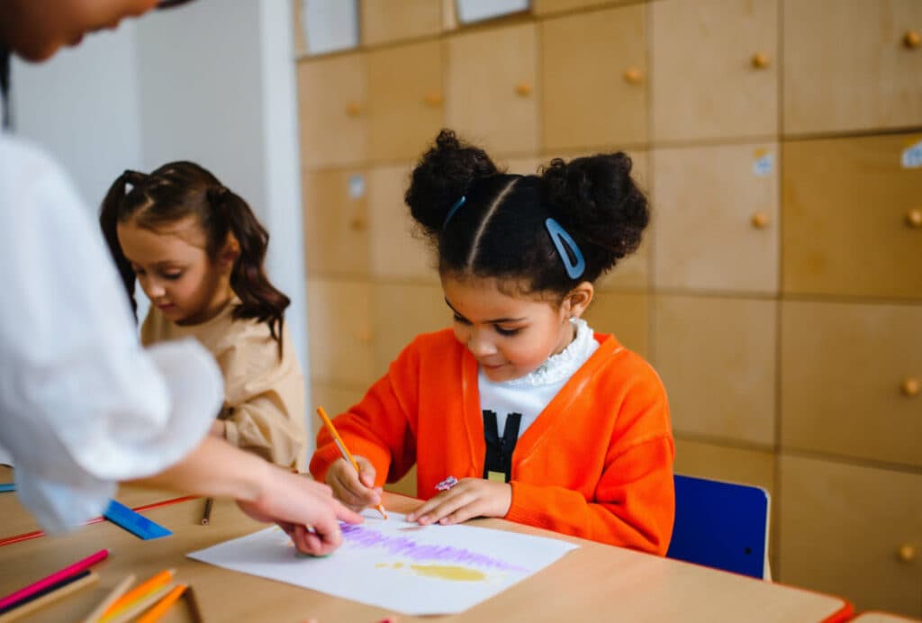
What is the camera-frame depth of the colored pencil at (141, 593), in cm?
84.7
